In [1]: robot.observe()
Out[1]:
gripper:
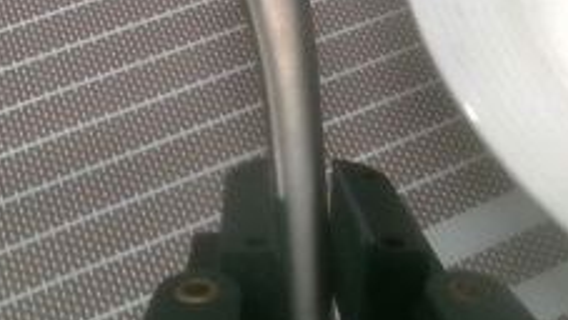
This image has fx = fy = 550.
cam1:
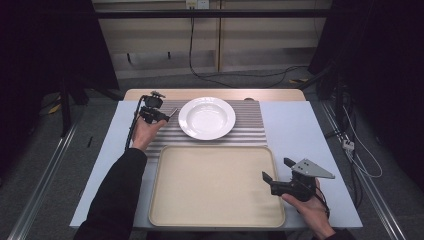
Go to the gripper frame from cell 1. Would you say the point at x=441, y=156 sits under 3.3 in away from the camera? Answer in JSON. {"estimate": false}
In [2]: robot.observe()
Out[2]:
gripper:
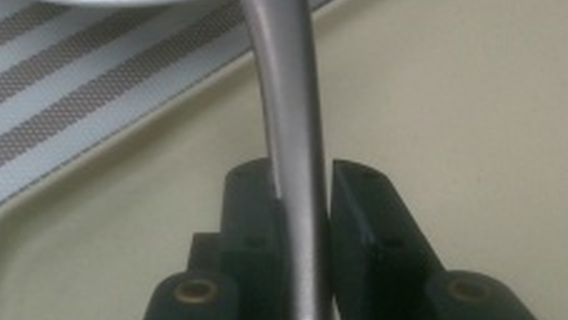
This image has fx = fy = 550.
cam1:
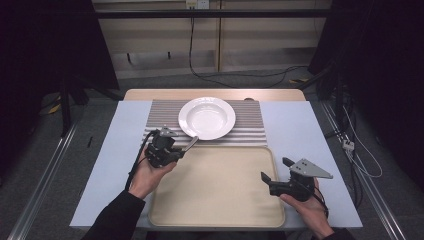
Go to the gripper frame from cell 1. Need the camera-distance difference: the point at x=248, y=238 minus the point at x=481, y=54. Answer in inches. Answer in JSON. {"estimate_in": -2.0}
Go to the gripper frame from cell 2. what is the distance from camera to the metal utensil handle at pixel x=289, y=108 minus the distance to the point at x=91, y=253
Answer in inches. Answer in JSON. {"estimate_in": -2.6}
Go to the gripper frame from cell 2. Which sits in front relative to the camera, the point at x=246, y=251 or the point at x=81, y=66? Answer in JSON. {"estimate": "point at x=246, y=251"}
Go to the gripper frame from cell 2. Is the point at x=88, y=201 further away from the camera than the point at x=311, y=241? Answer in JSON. {"estimate": true}
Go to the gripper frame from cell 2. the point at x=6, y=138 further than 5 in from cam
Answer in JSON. {"estimate": true}
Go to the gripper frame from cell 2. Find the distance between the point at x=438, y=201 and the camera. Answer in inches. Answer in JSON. {"estimate_in": 7.3}
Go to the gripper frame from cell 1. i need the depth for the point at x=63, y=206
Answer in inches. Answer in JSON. {"estimate_in": 5.5}
